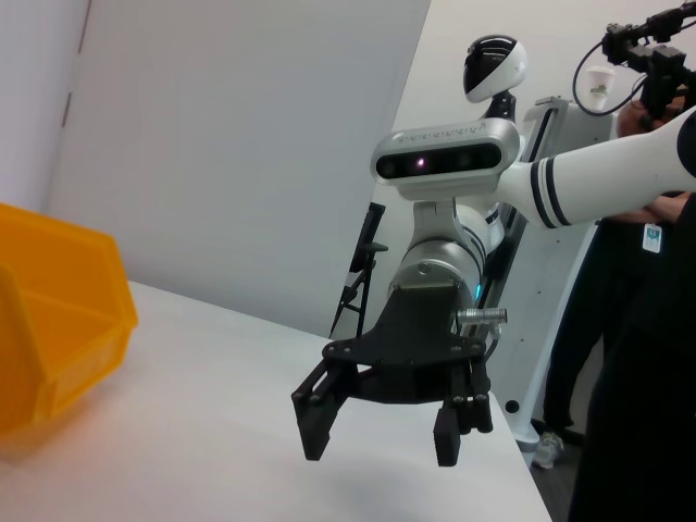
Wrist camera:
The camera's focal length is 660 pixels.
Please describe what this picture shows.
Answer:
The picture shows a white robot with a black two-jaw gripper above a white tabletop, with an orange-yellow plastic bin at the left and a partly visible person in dark clothing at the right.
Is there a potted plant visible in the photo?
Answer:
No, there is not.
Say how far the spot at pixel (298, 499) is from the spot at (56, 315). Report lengths in cm. Leave out the unit.
Answer:
23.8
Now find how far the spot at pixel (252, 365) is from the spot at pixel (395, 332). Report lengths in cm. Leave out the unit.
Answer:
28.3
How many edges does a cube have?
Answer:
Twelve edges.
Tell me the distance from the viewpoint to the spot at (56, 315). Report lengths in cm. Leave out the unit.
Answer:
52.4
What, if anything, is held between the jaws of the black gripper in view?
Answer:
The black gripper is holding nothing between its jaws.
